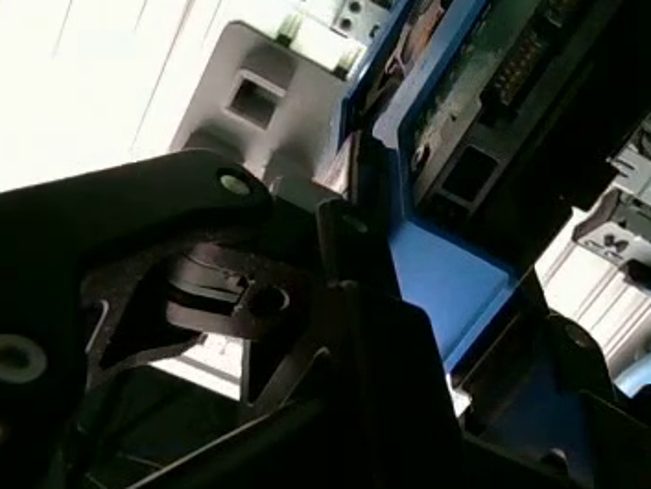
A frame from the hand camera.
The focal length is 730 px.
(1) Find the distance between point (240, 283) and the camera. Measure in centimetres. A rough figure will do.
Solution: 11 centimetres.
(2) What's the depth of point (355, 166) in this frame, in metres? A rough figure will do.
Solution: 0.15 metres.
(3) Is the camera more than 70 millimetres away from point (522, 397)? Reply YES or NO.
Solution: YES.
